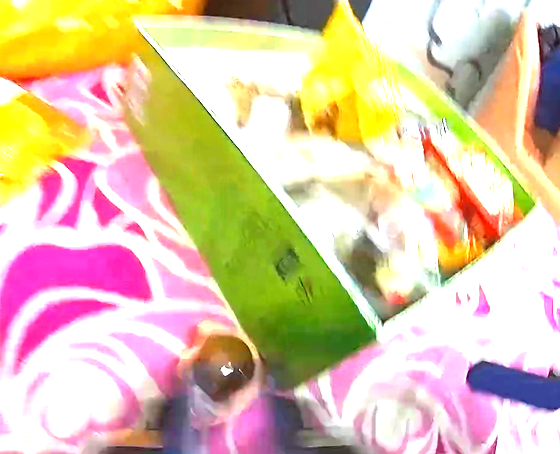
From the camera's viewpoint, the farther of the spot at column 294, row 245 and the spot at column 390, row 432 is the spot at column 390, row 432.
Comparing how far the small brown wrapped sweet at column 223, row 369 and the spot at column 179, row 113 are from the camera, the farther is the spot at column 179, row 113.
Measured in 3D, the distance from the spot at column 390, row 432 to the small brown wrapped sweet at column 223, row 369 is 3 in.
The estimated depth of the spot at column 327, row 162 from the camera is 5 in.
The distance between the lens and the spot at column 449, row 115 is 13 in.
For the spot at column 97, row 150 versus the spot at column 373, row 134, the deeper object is the spot at column 97, row 150.
